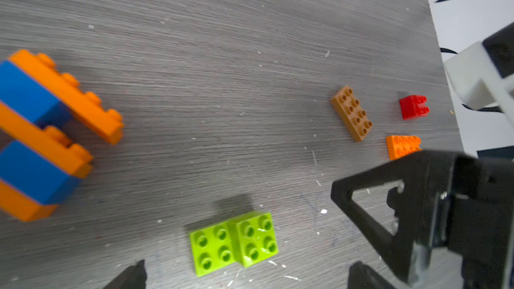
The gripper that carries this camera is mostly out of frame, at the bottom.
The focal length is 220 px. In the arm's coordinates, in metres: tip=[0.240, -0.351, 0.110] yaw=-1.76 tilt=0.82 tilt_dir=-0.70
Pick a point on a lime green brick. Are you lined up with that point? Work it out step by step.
Lime green brick: at (233, 242)
Going straight down, the gripper lands at: (192, 249)
Gap right in the image ≈ 0.031 m
Gap up in the image ≈ 0.003 m
Image right, in the arm's axes = (cos(yaw), sin(yaw)) = (cos(-1.76), sin(-1.76)) = (-0.188, -0.982)
Image up, in the arm's axes = (-sin(yaw), cos(yaw)) = (0.982, -0.188)
Move = gap right * image right + gap up * image up = 0.031 * (-0.188, -0.982) + 0.003 * (0.982, -0.188) = (-0.003, -0.031) m
New position = tip + move = (0.240, -0.351) + (-0.003, -0.031) = (0.237, -0.382) m
Distance to move = sqrt((-0.003)^2 + (-0.031)^2) = 0.031 m
Lined up (within 0.02 m)? 0.031 >= 0.02, so no
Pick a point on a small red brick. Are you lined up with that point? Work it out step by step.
Small red brick: at (414, 107)
Going straight down, the gripper lands at: (192, 249)
Gap right in the image ≈ 0.326 m
Gap up in the image ≈ 0.168 m
Image right, in the arm's axes = (cos(yaw), sin(yaw)) = (cos(-1.76), sin(-1.76)) = (-0.188, -0.982)
Image up, in the arm's axes = (-sin(yaw), cos(yaw)) = (0.982, -0.188)
Move = gap right * image right + gap up * image up = 0.326 * (-0.188, -0.982) + 0.168 * (0.982, -0.188) = (0.104, -0.352) m
New position = tip + move = (0.240, -0.351) + (0.104, -0.352) = (0.344, -0.703) m
Distance to move = sqrt(0.104^2 + (-0.352)^2) = 0.367 m
Lined up (within 0.02 m)? 0.367 >= 0.02, so no
